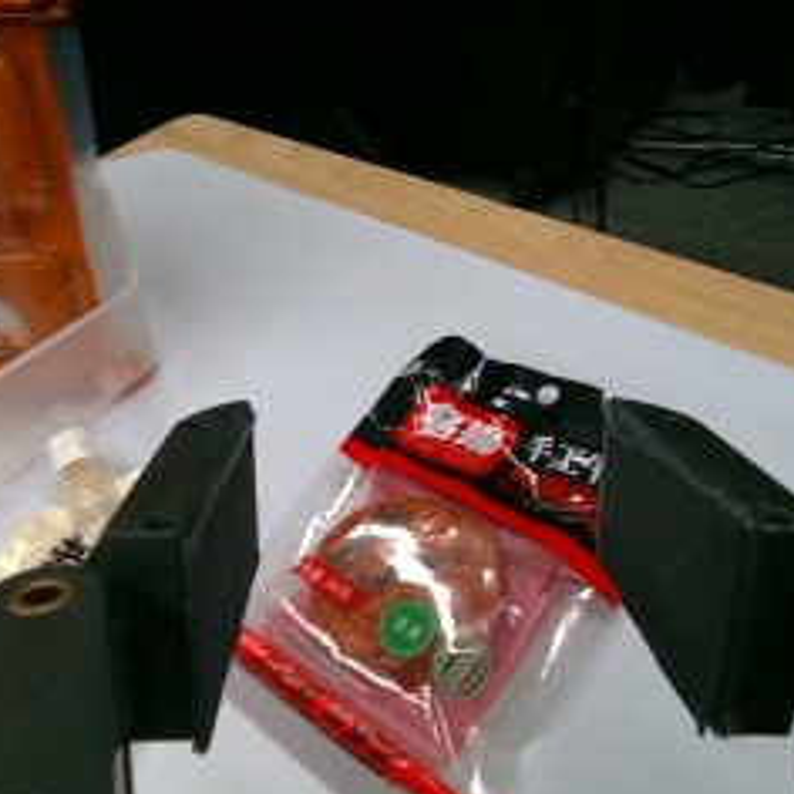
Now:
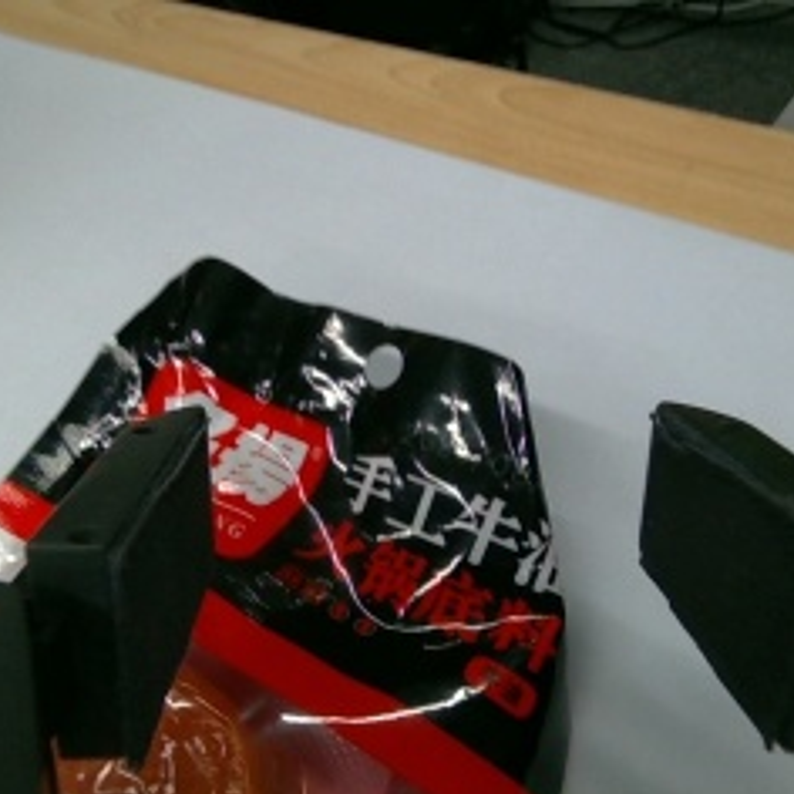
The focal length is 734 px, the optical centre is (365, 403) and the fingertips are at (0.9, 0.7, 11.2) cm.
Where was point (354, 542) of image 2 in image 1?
[533, 473]
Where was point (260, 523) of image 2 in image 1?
[485, 462]
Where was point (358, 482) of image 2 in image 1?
[533, 447]
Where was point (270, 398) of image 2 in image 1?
[486, 406]
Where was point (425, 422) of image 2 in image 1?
[569, 421]
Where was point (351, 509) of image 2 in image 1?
[529, 459]
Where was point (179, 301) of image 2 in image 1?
[437, 356]
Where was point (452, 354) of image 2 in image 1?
[584, 392]
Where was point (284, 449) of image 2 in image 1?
[493, 431]
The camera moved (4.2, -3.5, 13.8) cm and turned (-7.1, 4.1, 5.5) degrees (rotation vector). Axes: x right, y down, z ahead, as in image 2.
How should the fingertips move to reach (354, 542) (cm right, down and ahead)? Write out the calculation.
Match in image 1: (533, 473)
Lens distortion: small
Corrected for the turn = (533, 473) rotated by (7.1, -4.1, -5.5) degrees = (480, 368)
Parallax in y = 368 − 542 = -174 px
Pixels from centre = 368 − 403 = -35 px
Depth = (focal length × move down − pixels from centre × move ahead) / parallax = (734 × (-3.5) − (-35) × 13.8) / (-174) = (-2569 − (-483)) / (-174) = -2086 / (-174) = 12.0 cm
Right of the camera = (x − centre x) × depth / focal length = (354 − 365) × 12.0 / 734 = -0.2 cm
Down from the camera = (y − centre y) × depth / focal length = (542 − 403) × 12.0 / 734 = 2.3 cm
From the fingertips = (right, down, depth) − fingertips = (-0.2, 2.3, 12.0) − (0.9, 0.7, 11.2) = (-1.1, 1.6, 0.8) cm
Is that point where the fingertips would close? maybe
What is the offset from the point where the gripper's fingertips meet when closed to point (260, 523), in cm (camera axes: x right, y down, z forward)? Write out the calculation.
Match in image 1: (485, 462)
Lens distortion: small
Corrected for the turn = (485, 462) rotated by (7.1, -4.1, -5.5) degrees = (432, 362)
Parallax in x = 432 − 260 = 172 px
Pixels from centre = 432 − 365 = 67 px
Depth = (focal length × move right − pixels from centre × move ahead) / parallax = (734 × 4.2 − 67 × 13.8) / 172 = (3082.8 − 924.6) / 172 = 2158.2 / 172 = 12.5 cm
Right of the camera = (x − centre x) × depth / focal length = (260 − 365) × 12.5 / 734 = -1.8 cm
Down from the camera = (y − centre y) × depth / focal length = (523 − 403) × 12.5 / 734 = 2.0 cm
From the fingertips = (right, down, depth) − fingertips = (-1.8, 2.0, 12.5) − (0.9, 0.7, 11.2) = (-2.7, 1.3, 1.3) cm
Is that point where the fingertips would close? maybe
